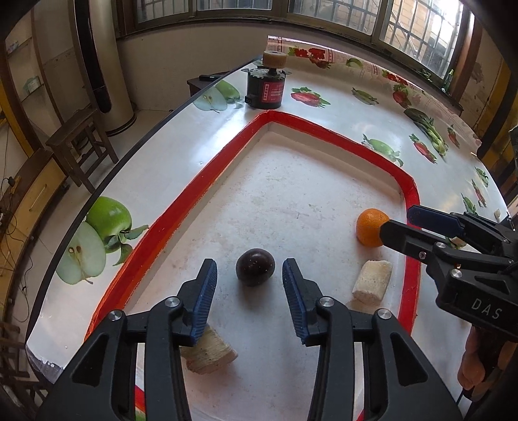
Looking at the dark round fruit, how wide is it? Reply in plain English.
Answer: About 2.7 centimeters.
Which object has the greater depth, the red-rimmed tray or the dark round fruit? Reply in plain English.
Answer: The red-rimmed tray is further.
